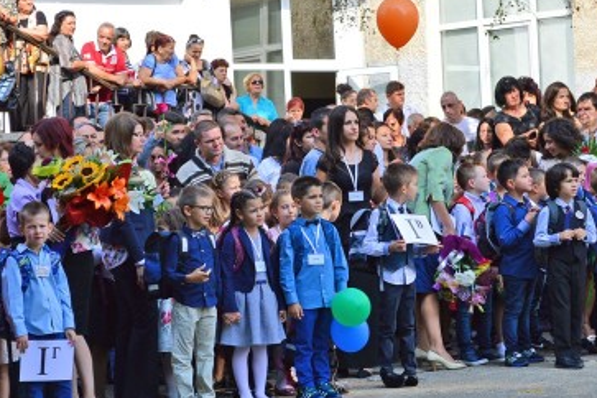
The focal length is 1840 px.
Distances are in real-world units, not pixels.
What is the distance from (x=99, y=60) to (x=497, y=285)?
7.23 meters

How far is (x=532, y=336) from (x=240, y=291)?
2.97 m

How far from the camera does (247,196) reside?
1198 centimetres

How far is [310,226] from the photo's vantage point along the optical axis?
39.8ft

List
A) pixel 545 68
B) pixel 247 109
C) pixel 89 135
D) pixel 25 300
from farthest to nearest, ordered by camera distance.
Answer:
pixel 545 68, pixel 247 109, pixel 89 135, pixel 25 300

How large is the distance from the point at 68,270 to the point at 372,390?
245cm

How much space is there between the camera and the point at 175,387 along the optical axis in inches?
471

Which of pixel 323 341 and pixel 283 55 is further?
pixel 283 55

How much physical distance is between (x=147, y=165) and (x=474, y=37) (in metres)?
15.4

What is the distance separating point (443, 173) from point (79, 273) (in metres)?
3.75

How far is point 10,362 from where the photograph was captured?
37.3 feet

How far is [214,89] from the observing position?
63.8 feet

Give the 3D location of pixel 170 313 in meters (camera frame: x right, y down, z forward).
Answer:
(-0.83, 0.74, 11.87)

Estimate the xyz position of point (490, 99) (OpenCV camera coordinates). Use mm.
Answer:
(2954, -1528, 28197)

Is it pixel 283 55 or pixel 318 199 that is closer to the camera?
pixel 318 199

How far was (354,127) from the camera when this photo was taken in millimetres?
13340

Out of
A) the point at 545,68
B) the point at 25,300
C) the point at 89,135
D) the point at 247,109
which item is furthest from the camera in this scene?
the point at 545,68

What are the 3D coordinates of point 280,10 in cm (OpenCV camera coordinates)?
(-27, -280, 2739)

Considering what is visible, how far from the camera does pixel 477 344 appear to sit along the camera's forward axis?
555 inches

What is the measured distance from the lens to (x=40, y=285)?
35.1ft

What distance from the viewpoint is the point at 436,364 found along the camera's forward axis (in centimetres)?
1343

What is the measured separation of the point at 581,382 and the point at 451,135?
297 centimetres
